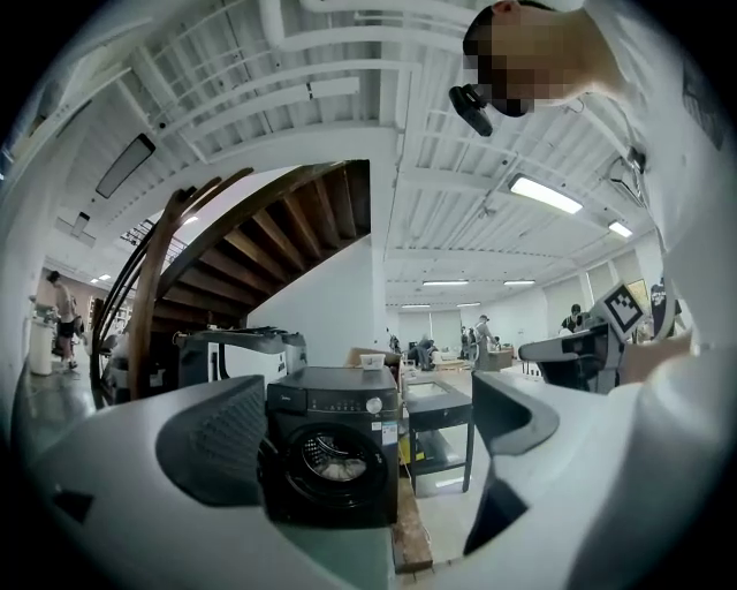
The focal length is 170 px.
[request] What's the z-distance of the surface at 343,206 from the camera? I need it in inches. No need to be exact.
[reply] Somewhere near 65 in.
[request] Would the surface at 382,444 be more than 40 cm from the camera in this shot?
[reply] Yes
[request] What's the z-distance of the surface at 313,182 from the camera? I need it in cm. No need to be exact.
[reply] The depth is 116 cm.
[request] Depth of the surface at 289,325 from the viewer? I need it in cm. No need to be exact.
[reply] It's about 205 cm away.
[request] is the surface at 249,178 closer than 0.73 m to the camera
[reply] No
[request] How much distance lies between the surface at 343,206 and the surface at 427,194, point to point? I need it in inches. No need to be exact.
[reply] Best guess: 37 in.
